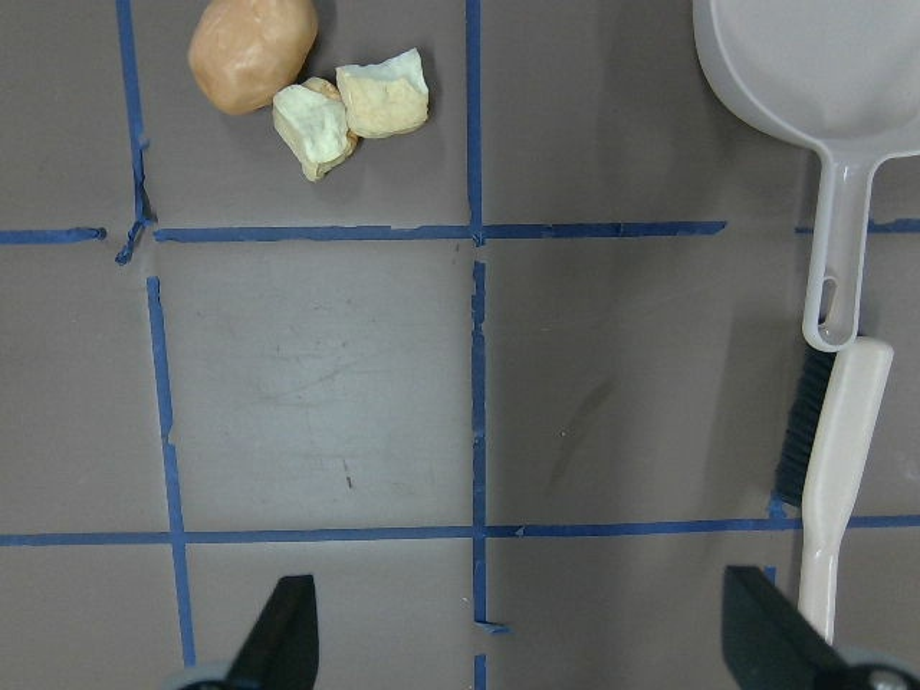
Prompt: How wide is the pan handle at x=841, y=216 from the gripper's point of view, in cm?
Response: 3.2cm

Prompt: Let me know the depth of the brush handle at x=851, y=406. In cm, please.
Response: 46.5cm

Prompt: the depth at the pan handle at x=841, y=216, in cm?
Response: 42.6cm

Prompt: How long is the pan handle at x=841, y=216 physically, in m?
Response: 0.128m

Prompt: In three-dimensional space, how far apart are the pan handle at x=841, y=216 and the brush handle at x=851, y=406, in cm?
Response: 13.4cm

